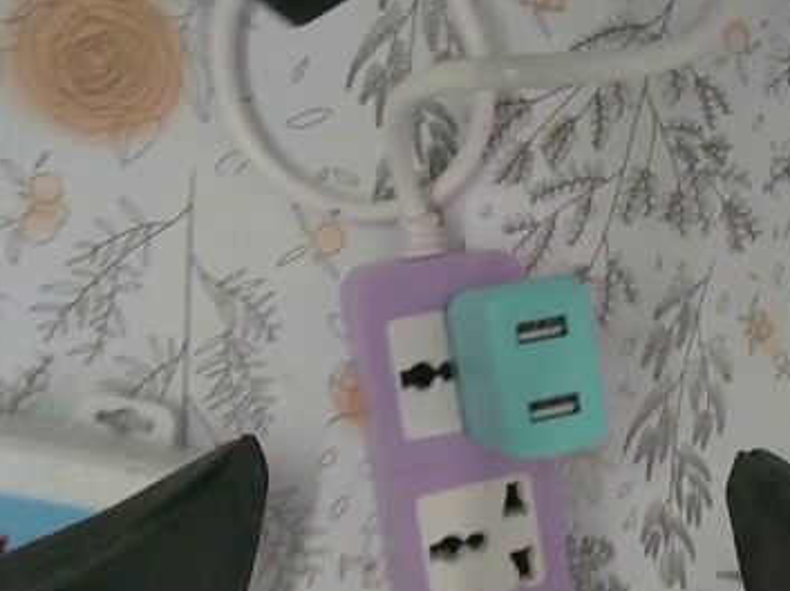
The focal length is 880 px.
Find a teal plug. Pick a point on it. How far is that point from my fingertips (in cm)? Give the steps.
Where the fingertips would meet: pixel (495, 466), depth ≈ 14.9 cm
Teal plug: pixel (524, 334), depth ≈ 19.9 cm
Forward = object depth − fingertip depth = 19.9 − 14.9 = 5.0 cm
Right of the fingertips ≈ 0.6 cm
Down from the fingertips ≈ -2.3 cm
Total distance = √(forward² + right² + down²) = √(5.0² + 0.6² + (-2.3)²) = 5.5 cm
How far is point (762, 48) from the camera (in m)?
0.292
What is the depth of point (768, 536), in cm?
12.7
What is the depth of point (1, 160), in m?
0.233
